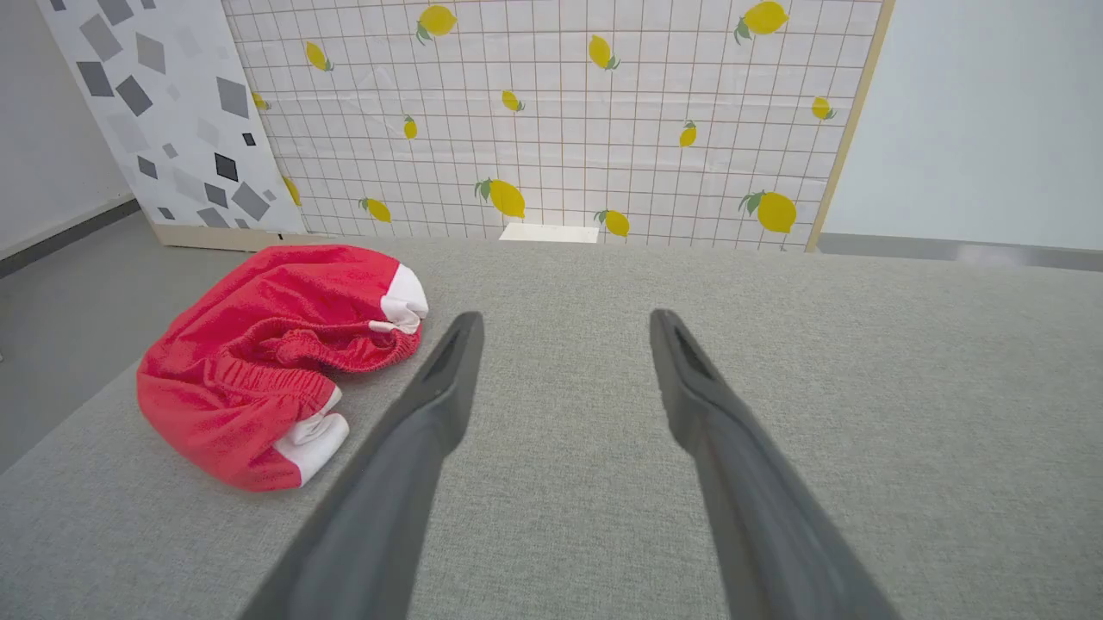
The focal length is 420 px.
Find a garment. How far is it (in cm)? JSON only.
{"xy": [320, 308], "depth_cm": 27.9}
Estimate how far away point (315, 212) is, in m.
0.974
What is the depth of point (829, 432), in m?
0.237
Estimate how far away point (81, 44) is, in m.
0.817
